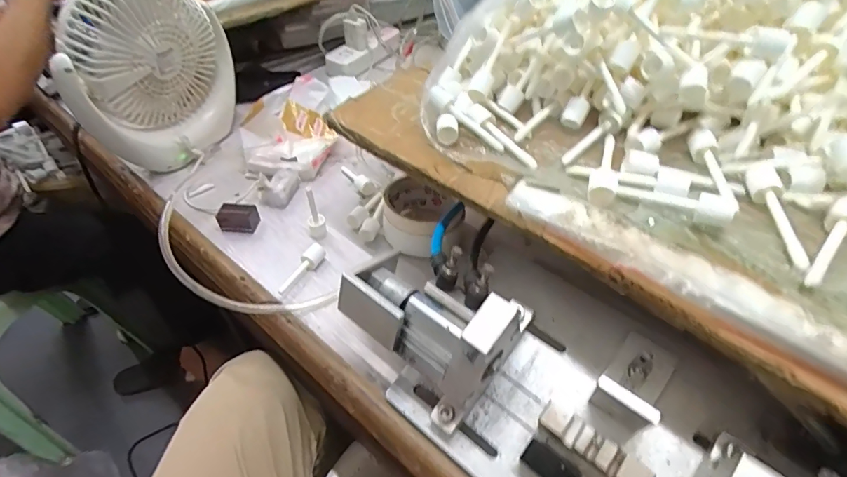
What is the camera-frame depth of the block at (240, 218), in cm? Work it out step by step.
Edges: (215, 216), (260, 219)
Real size across the view ≈ 5.1 cm
Size in the image = sqrt((260 - 215)^2 + (219 - 216)^2) = 45 px
Focal length ≈ 440 px
Distance = focal length * real size / size in the image = 440 * 5.1 / 45 = 49.9 cm
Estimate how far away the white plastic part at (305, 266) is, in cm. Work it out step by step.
Edges: (323, 247), (278, 292)
Real size across the view ≈ 6.5 cm
Size in the image = sqrt((323 - 278)^2 + (292 - 247)^2) = 64 px
Distance = focal length * real size / size in the image = 440 * 6.5 / 64 = 44.7 cm
